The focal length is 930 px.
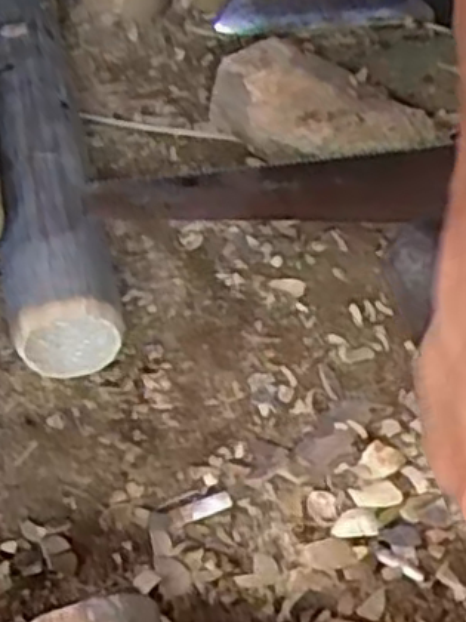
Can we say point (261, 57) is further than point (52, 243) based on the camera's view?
Yes

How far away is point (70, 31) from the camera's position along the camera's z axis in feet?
2.349

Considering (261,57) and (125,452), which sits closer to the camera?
(125,452)

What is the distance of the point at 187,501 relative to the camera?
0.476 m

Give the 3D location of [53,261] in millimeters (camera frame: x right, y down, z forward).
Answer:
(-93, -26, 478)

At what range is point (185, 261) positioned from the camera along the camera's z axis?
0.580 meters

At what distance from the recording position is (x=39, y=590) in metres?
0.426

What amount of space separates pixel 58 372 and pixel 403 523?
0.641 feet

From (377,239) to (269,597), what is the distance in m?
0.253

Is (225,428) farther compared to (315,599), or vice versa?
(225,428)

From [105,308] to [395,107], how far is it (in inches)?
11.55

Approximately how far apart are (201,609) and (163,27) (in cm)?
46.8

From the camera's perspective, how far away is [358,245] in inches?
23.80

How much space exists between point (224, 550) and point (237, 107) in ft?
1.021

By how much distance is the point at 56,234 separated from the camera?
0.492m

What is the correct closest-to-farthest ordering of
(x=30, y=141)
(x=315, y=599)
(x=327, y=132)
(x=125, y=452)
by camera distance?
1. (x=315, y=599)
2. (x=125, y=452)
3. (x=30, y=141)
4. (x=327, y=132)

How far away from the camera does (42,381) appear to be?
503 mm

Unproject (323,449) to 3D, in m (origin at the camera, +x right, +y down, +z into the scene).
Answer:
(0.048, 0.074, 0.505)

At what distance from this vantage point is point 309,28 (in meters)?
0.762

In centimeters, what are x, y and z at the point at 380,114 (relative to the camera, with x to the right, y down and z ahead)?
(10.0, -13.4, 64.3)

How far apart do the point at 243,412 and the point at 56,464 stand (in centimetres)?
10.6

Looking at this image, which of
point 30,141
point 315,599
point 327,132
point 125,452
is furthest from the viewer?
point 327,132

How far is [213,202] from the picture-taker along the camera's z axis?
538 mm
